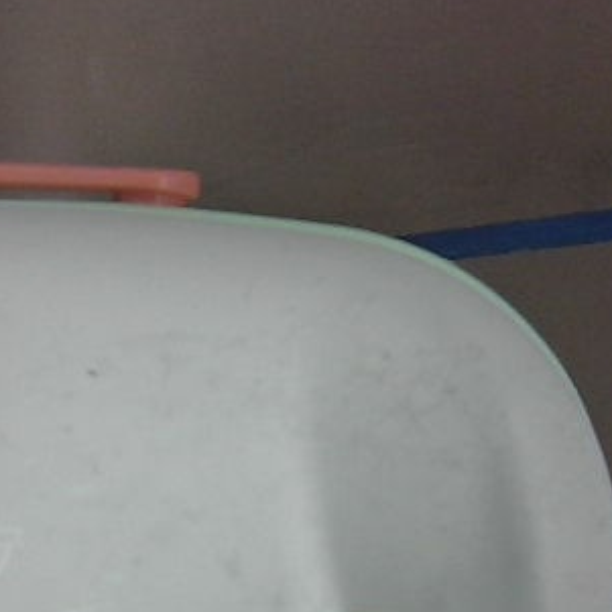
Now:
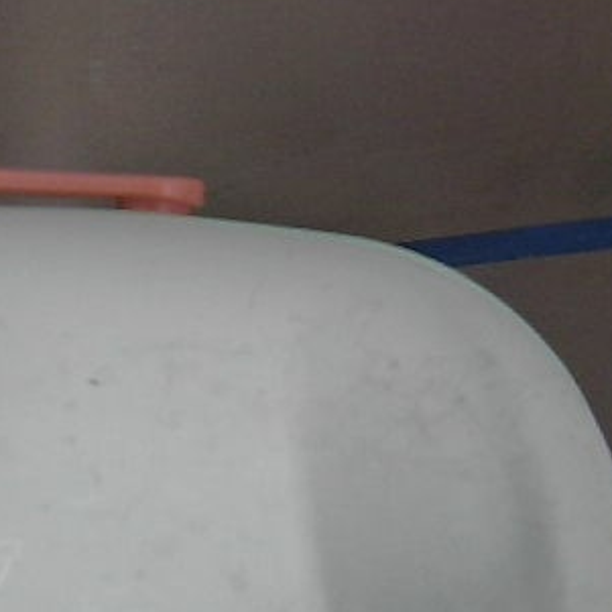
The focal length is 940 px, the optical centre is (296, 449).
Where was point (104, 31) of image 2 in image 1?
[102, 27]
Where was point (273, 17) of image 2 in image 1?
[269, 13]
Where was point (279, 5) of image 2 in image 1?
[275, 0]
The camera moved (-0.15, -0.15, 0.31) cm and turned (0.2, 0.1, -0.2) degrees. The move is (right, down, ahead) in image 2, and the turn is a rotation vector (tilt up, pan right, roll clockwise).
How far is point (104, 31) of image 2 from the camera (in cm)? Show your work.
Match in image 1: (102, 27)
Lens distortion: small
With the camera's turn undone = (102, 27) rotated by (-0.2, -0.1, 0.2) degrees = (102, 30)
Shift in x = 102 − 104 = -2 px, too small to triangulate
Depth by eye ≈ 31.2 cm
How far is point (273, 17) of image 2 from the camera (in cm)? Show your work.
Match in image 1: (269, 13)
Lens distortion: small
With the camera's turn undone = (269, 13) rotated by (-0.2, -0.1, 0.2) degrees = (269, 17)
Shift in x = 269 − 273 = -4 px, too small to triangulate
Depth by eye ≈ 30.4 cm
